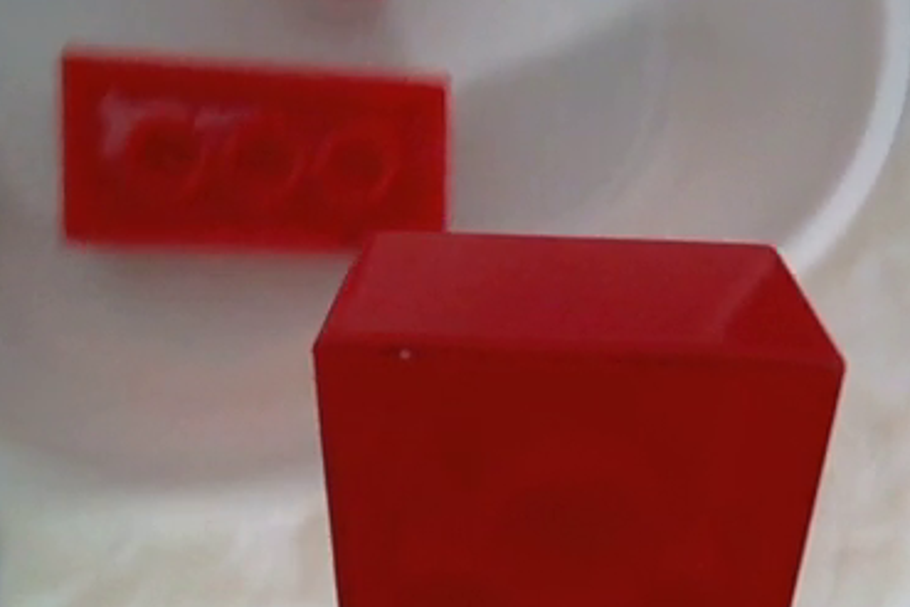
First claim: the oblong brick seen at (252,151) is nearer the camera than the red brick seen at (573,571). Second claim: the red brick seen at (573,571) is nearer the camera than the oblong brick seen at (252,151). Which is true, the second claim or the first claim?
The second claim.
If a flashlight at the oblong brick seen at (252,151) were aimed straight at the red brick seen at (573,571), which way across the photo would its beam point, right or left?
Right.
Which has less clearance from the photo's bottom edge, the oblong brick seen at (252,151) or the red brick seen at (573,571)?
The red brick.
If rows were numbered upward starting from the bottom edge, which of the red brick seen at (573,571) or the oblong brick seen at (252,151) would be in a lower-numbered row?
The red brick.
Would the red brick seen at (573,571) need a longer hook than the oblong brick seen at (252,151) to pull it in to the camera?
No.
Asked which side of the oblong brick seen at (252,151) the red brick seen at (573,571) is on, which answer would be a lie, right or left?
Left.
